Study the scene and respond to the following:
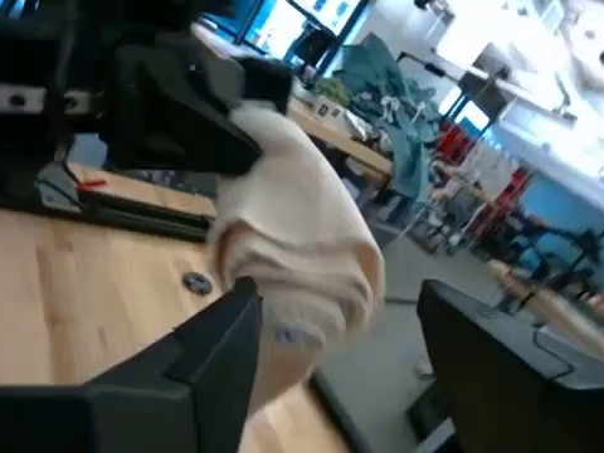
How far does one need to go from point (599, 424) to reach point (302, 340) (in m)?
0.102

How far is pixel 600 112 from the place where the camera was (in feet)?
14.310

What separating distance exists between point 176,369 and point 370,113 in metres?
1.628

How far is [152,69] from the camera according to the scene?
191mm

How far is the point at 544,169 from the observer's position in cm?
475.4

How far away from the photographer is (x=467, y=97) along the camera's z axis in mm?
4823

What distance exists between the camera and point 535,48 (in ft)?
13.870

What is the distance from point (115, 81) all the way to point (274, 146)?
0.082 metres

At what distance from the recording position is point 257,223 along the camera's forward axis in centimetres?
15.5

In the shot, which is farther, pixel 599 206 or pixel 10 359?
pixel 599 206

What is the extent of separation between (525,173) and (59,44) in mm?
5468

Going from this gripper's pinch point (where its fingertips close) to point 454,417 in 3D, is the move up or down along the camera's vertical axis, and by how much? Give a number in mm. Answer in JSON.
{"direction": "down", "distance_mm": 23}

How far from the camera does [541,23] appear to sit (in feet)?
12.991

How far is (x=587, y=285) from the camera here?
8.790ft

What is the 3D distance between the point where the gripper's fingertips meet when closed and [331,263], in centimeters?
4.3

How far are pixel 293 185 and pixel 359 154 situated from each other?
4.432 ft

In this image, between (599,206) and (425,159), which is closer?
(425,159)

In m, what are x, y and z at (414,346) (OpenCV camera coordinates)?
(0.758, 0.806, 2.727)

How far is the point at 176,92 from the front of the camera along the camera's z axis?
0.619 ft

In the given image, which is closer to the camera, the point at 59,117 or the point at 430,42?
the point at 59,117

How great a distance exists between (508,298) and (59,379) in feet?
7.505

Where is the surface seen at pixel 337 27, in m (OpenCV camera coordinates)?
(0.446, -2.467, 5.005)

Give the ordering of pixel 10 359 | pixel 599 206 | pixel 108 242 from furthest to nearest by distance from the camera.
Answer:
pixel 599 206 > pixel 108 242 > pixel 10 359

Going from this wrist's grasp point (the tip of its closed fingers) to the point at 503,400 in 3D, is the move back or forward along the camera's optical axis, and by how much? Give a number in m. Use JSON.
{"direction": "back", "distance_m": 0.041}

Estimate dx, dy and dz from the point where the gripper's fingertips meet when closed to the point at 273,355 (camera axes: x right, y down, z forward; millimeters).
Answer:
(-24, 28, 35)

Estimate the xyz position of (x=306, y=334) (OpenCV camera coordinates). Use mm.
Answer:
(2, 37, 143)

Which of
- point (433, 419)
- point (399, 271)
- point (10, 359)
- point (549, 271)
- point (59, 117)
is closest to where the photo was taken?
point (59, 117)
